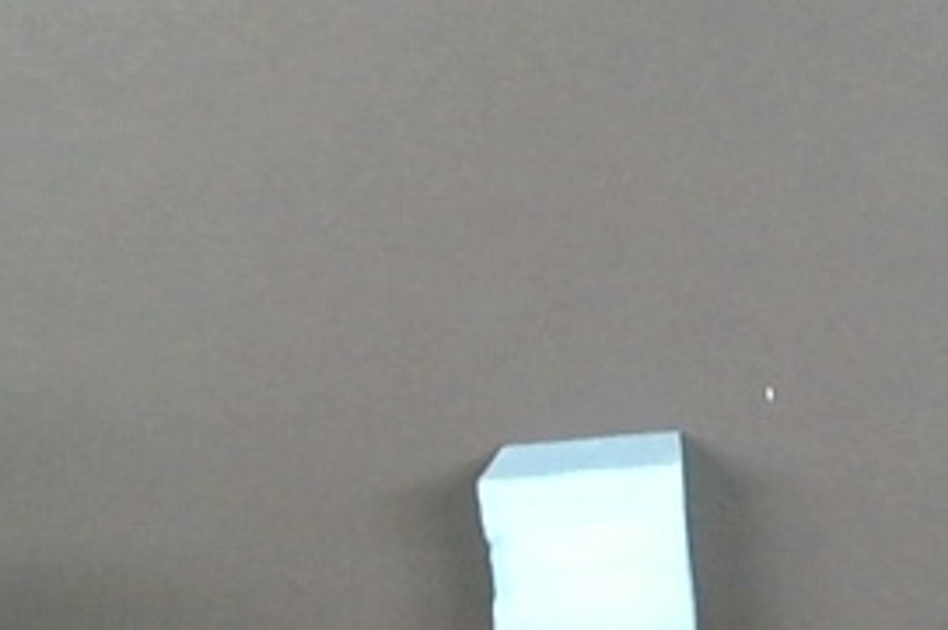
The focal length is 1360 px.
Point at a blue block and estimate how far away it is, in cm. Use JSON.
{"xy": [589, 561], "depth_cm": 38.4}
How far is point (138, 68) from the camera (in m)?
0.42
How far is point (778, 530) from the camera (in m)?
0.44
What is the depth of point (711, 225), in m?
0.42
